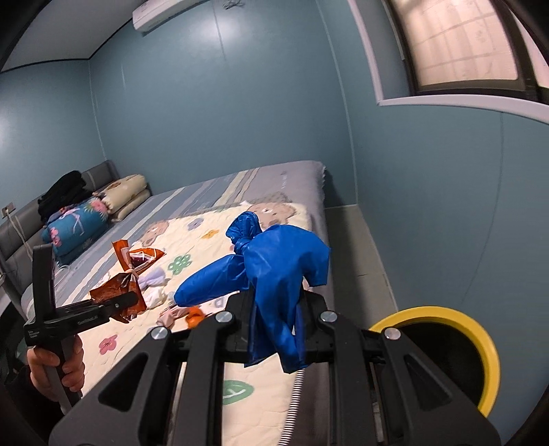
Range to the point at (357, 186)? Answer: 1.67 metres
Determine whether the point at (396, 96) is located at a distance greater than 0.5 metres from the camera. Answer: yes
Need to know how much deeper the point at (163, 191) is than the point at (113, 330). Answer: 1.63 metres
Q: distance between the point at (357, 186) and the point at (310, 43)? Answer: 1.27 metres
